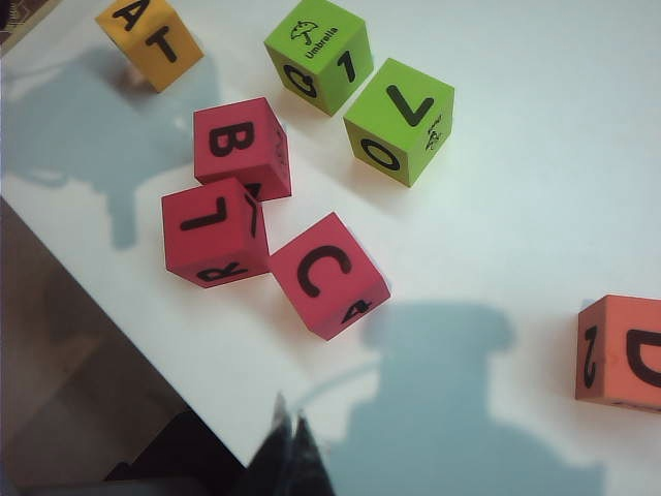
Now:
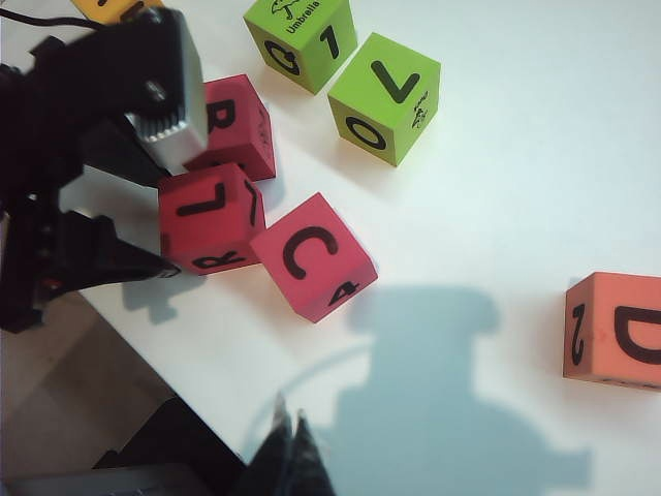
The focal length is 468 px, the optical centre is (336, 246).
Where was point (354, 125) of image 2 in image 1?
[369, 147]
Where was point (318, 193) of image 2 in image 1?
[333, 213]
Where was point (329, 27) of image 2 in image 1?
[347, 52]
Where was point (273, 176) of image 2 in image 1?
[289, 194]
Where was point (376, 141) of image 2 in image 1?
[390, 162]
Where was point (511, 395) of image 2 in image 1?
[523, 416]
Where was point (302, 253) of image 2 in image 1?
[316, 272]
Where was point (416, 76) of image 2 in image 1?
[430, 101]
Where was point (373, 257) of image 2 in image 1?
[386, 276]
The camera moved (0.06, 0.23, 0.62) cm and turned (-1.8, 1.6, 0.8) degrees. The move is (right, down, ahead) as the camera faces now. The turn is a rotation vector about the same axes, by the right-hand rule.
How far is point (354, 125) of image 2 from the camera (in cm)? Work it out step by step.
Same point in image 1: (369, 147)
Lens distortion: small
Corrected for the turn = (369, 147) rotated by (1.8, -1.6, -0.8) degrees = (355, 131)
Disparity in y = 131 − 125 = 6 px, too small to triangulate
Depth ≈ 30.1 cm
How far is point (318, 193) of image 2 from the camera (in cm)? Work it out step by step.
Same point in image 1: (333, 213)
Lens distortion: small
Corrected for the turn = (333, 213) rotated by (1.8, -1.6, -0.8) degrees = (319, 198)
Disparity in y = 198 − 193 = 5 px, too small to triangulate
Depth ≈ 27.0 cm
